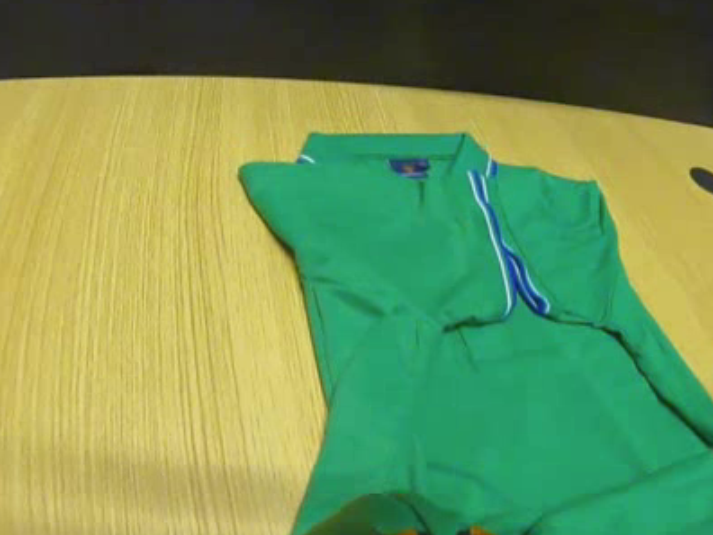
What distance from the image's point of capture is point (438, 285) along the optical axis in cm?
36.7

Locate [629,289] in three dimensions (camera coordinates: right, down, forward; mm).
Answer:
(201, 16, 391)

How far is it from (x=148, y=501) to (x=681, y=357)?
1.152 ft

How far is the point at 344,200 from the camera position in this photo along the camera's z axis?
0.407 m

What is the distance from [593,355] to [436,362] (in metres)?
0.110

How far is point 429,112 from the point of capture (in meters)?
0.533

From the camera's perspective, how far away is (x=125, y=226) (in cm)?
38.8

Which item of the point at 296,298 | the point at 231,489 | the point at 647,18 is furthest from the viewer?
the point at 647,18

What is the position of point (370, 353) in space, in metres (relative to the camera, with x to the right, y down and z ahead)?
(0.007, 0.056, 0.324)

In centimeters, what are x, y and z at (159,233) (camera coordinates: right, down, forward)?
(-13.9, -2.9, 38.8)

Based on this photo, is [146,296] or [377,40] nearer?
[146,296]

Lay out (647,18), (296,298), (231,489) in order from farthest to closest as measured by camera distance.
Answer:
(647,18) → (296,298) → (231,489)

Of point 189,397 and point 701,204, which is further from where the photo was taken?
point 701,204

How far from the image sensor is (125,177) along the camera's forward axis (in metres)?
0.420

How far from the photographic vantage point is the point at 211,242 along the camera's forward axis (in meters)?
0.389

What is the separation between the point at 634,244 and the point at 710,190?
0.638 ft

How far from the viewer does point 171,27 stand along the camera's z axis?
45.9cm

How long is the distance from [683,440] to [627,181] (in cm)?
31.2

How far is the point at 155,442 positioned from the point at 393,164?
28.7 centimetres

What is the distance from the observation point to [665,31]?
0.500 meters

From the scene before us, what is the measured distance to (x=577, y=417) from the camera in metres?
0.315

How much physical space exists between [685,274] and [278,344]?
348 millimetres

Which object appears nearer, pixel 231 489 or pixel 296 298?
pixel 231 489
